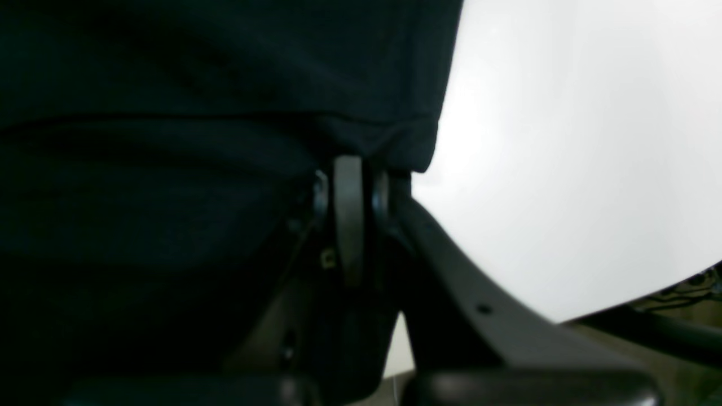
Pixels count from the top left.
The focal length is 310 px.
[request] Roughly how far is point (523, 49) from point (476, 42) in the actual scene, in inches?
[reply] approximately 1.1 in
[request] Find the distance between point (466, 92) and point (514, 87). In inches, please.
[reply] approximately 1.1 in
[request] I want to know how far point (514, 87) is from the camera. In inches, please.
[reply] approximately 6.2 in
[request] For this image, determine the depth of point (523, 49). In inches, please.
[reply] approximately 6.2 in
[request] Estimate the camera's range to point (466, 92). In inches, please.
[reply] approximately 5.9 in
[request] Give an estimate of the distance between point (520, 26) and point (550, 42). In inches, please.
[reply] approximately 0.8 in
